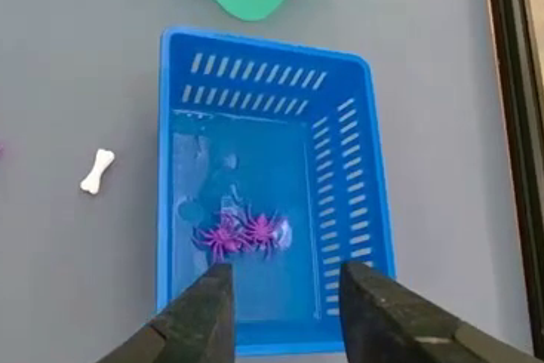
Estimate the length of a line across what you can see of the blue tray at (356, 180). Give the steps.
Physical span ~ 15.1 cm
Opposite edges: (274, 353), (278, 42)
Apparent span = sqrt((278 - 274)**2 + (353 - 42)**2) = 311 px
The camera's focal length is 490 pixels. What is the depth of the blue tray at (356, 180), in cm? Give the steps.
Distance = focal length * physical span / apparent span = 490 * 15.1 / 311 = 23.8 cm
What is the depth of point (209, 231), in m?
0.263
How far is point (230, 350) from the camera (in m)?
0.091
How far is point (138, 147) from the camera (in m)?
0.269
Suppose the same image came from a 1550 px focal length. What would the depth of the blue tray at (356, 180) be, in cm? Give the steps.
Distance = focal length * physical span / apparent span = 1550 * 15.1 / 311 = 75.3 cm
